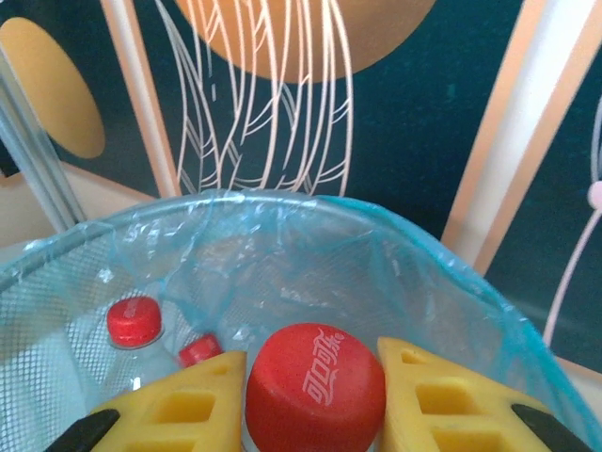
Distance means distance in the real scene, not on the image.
Prompt: How far is pixel (131, 235) located from pixel (120, 196)?
Response: 14.7 inches

Prompt: Distance between pixel (470, 362) and pixel (53, 275) please
Response: 8.2 inches

Prompt: Tell me how far into the scene pixel (288, 370) sits, measured from the camera.
Response: 3.0 inches

